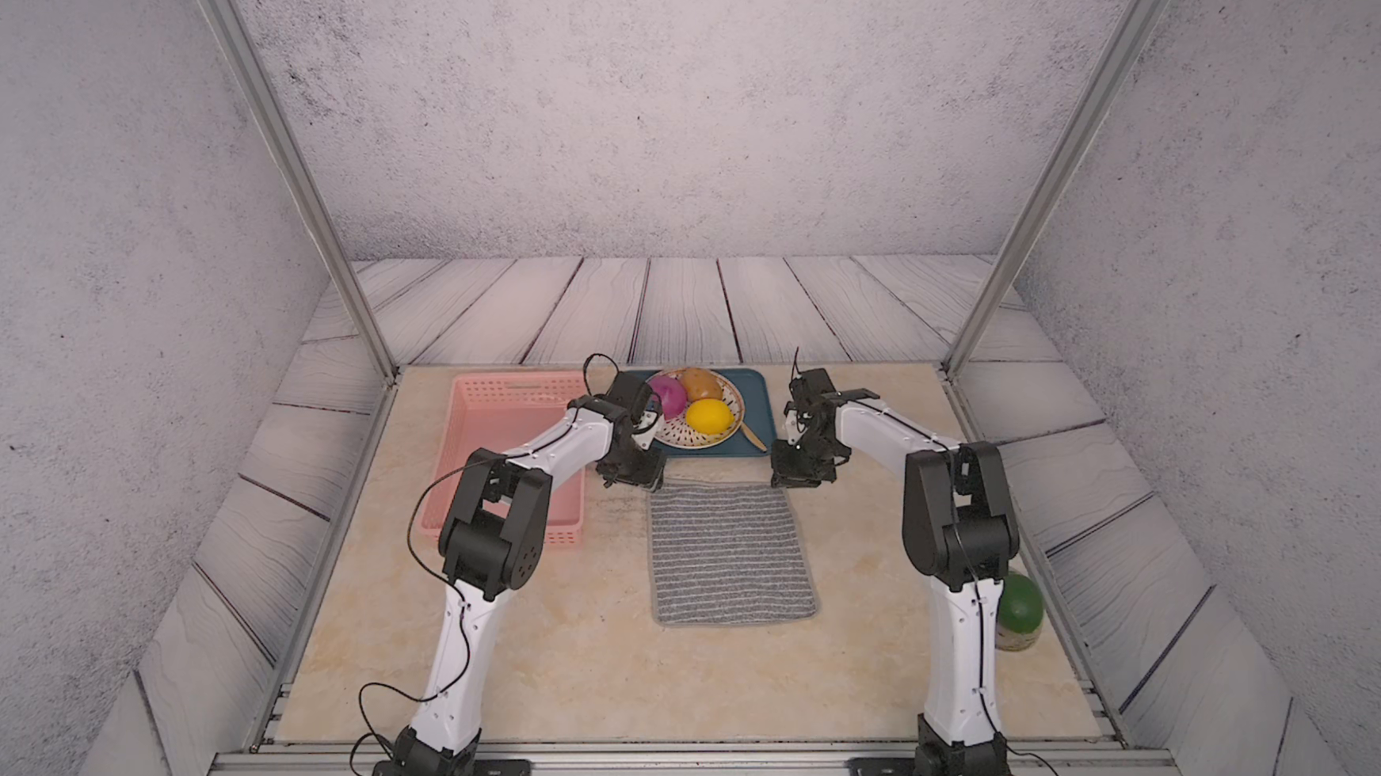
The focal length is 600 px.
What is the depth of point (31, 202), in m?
0.535
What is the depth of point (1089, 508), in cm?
90.7
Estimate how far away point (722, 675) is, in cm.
84.4
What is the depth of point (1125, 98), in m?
0.829
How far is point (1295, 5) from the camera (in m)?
0.613
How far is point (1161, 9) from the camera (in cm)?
76.7
